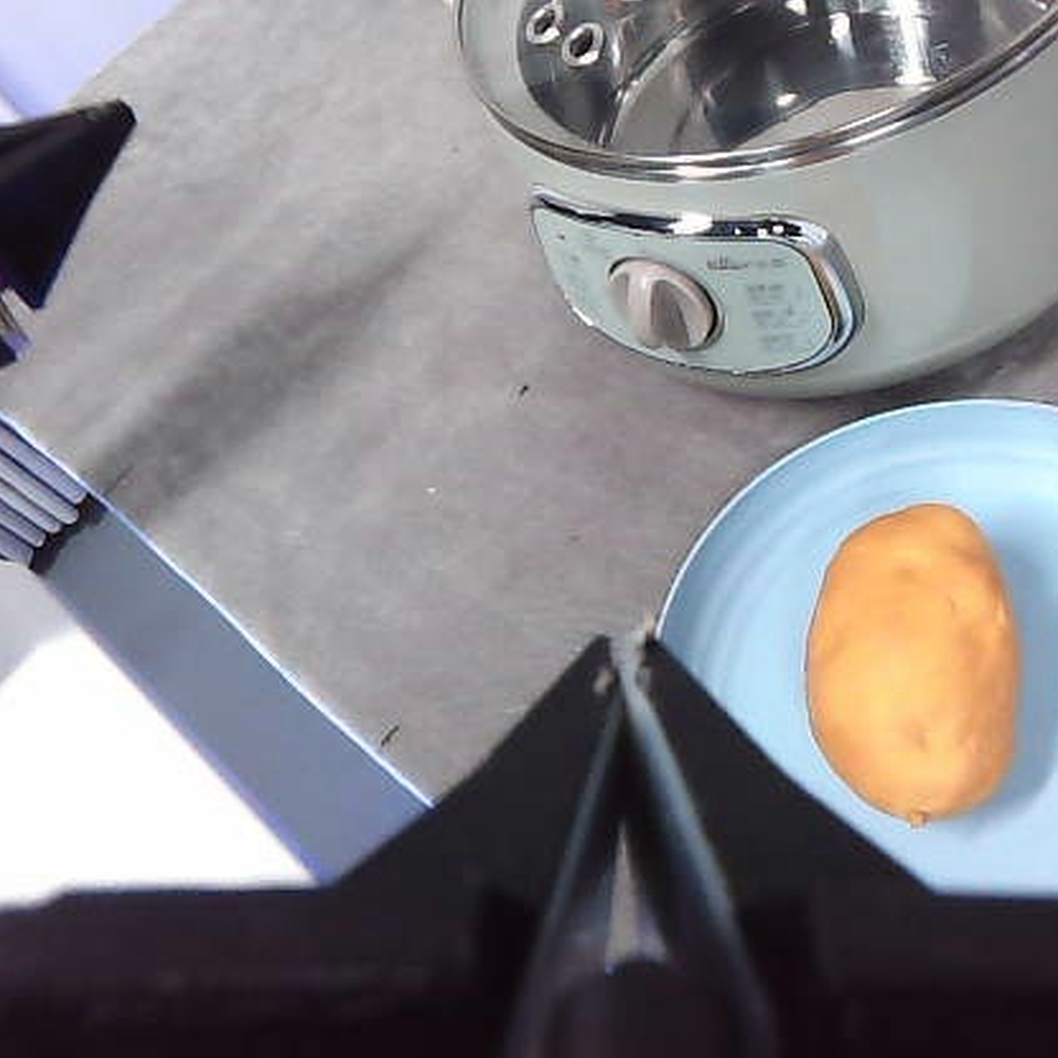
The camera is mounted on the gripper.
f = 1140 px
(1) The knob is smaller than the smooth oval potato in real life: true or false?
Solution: true
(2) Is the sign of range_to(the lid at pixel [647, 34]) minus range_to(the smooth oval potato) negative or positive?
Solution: positive
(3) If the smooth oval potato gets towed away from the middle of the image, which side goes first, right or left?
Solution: right
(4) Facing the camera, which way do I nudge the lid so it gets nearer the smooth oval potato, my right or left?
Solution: left
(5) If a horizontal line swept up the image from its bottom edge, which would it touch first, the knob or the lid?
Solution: the knob
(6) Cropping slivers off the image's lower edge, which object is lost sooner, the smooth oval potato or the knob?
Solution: the smooth oval potato
